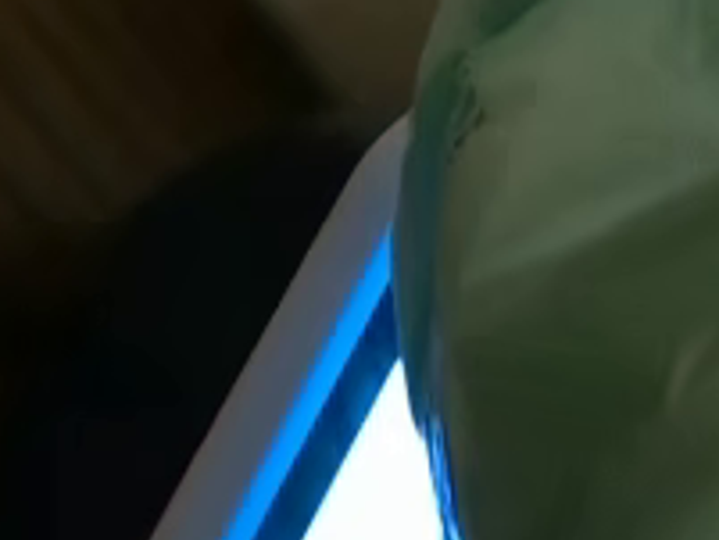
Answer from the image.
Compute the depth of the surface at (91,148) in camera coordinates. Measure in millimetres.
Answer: about 201 mm
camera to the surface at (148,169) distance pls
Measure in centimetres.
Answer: about 20.8 cm
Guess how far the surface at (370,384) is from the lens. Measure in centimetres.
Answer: about 12.6 cm
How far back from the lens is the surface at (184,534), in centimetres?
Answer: about 12.1 cm
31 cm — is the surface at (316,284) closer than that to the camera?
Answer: yes
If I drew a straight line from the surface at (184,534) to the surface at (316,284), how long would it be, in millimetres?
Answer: about 28 mm
